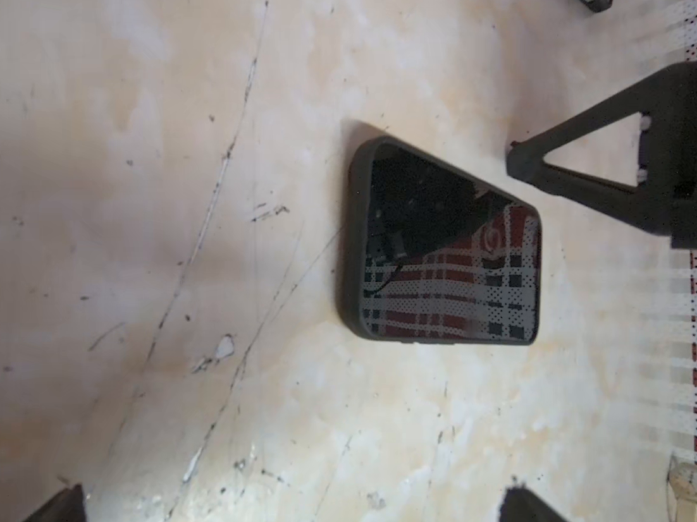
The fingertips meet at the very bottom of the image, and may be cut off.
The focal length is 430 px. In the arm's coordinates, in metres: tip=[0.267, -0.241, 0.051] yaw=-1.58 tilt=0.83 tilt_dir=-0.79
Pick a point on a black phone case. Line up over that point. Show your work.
Black phone case: pixel (362, 161)
Spot straight below the gripper: (201, 464)
Gap right in the image: about 0.059 m
Gap up in the image: about 0.096 m
Image right, in the arm's axes = (cos(yaw), sin(yaw)) = (cos(-1.58), sin(-1.58)) = (-0.009, -1.000)
Image up, in the arm's axes = (-sin(yaw), cos(yaw)) = (1.000, -0.009)
Move = gap right * image right + gap up * image up = 0.059 * (-0.009, -1.000) + 0.096 * (1.000, -0.009) = (0.095, -0.060) m
Goal = tip + move = (0.267, -0.241) + (0.095, -0.060) = (0.362, -0.301) m
Distance to move = sqrt(0.095^2 + (-0.060)^2) = 0.112 m
Lined up to begin with (within 0.02 m)? 0.112 >= 0.02, so no
